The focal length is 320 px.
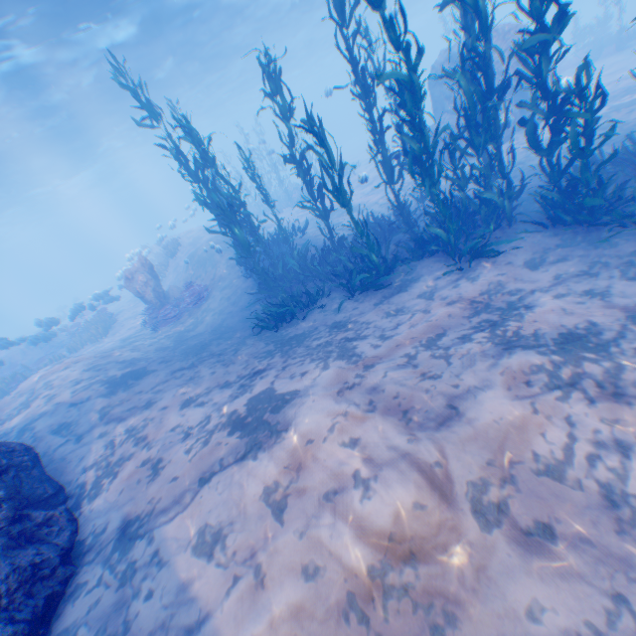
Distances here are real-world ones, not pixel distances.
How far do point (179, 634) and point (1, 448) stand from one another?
13.9 ft

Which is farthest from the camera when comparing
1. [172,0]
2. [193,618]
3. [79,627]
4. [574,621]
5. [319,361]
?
[172,0]

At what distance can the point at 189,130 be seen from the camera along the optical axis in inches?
356

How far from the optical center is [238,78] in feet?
117

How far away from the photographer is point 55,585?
388cm

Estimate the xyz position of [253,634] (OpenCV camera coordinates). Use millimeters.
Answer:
(-600, 2961, 2975)

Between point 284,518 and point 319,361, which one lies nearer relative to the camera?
point 284,518

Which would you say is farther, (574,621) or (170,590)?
(170,590)

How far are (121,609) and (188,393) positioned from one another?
3.62 m

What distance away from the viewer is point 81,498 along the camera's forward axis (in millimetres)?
5270

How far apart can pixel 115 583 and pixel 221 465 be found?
1621mm

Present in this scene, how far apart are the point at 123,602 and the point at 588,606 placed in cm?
455

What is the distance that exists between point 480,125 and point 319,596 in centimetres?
900

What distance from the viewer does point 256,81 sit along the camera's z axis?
41500mm

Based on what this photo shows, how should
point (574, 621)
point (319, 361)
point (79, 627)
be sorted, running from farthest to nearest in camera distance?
point (319, 361)
point (79, 627)
point (574, 621)

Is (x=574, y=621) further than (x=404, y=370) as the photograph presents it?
No

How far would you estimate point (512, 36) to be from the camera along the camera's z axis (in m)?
14.1

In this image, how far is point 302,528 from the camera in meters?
3.39

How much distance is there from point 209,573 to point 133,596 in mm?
942

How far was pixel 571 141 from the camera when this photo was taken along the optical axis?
585 centimetres

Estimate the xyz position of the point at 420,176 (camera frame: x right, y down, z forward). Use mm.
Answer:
(2392, -3293, 7395)

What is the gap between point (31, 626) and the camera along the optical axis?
3.51 metres

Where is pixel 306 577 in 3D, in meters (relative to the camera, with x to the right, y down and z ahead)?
(-0.11, 2.56, 3.14)
